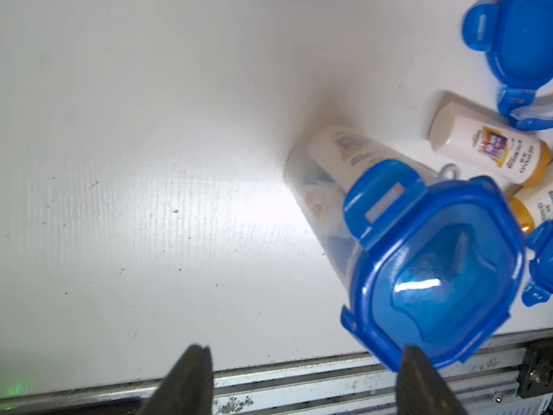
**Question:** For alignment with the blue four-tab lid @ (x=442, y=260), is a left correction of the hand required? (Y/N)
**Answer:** N

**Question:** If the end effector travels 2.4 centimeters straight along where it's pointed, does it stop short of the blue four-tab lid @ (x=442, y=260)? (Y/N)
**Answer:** Y

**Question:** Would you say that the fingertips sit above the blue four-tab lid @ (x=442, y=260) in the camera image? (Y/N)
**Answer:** N

